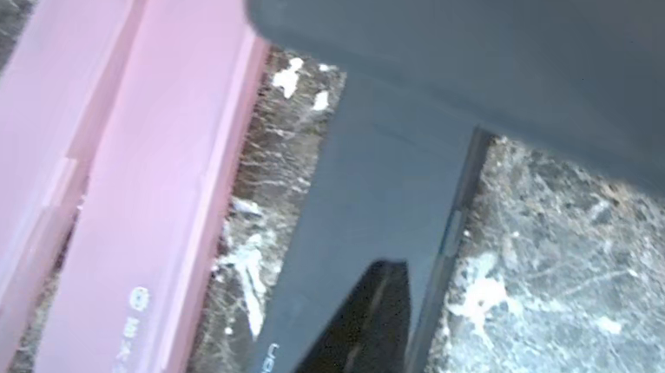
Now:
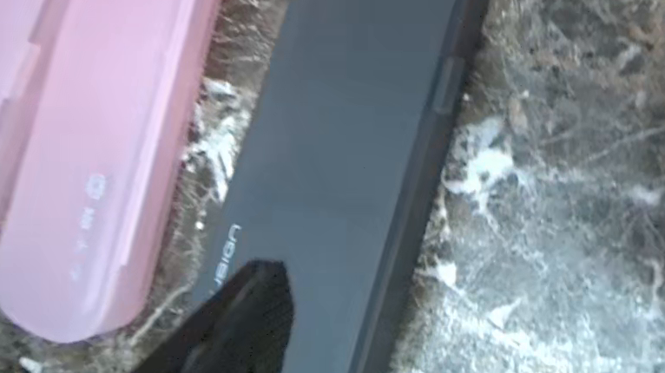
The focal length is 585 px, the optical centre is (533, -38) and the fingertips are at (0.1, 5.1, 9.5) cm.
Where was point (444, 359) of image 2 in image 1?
out of view
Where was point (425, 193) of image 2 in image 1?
[435, 311]
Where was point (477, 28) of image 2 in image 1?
[476, 175]
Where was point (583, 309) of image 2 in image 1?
out of view
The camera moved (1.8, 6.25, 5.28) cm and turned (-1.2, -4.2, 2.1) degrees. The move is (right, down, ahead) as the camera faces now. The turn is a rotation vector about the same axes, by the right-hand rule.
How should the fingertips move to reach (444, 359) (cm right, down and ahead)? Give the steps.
Match in image 1: out of view, so can't triangulate
Depth by eye ≈ 19.2 cm
Right of the camera ≈ -2.9 cm
Down from the camera ≈ 12.2 cm
Offset = (right, down, depth) − fingertips = (-2.9, 12.2, 19.2) − (0.1, 5.1, 9.5) = (-3.0, 7.1, 9.7) cm
Is that point where the fingertips would close? no
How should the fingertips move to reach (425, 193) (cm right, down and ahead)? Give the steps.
Match in image 1: (435, 311)
Lens distortion: small, but non-square pixels can throw off triangulation
Depth by eye ≈ 19.5 cm
Right of the camera ≈ -3.6 cm
Down from the camera ≈ 7.2 cm
Offset = (right, down, depth) − fingertips = (-3.6, 7.2, 19.5) − (0.1, 5.1, 9.5) = (-3.7, 2.1, 10.0) cm
Is that point where the fingertips would close? no
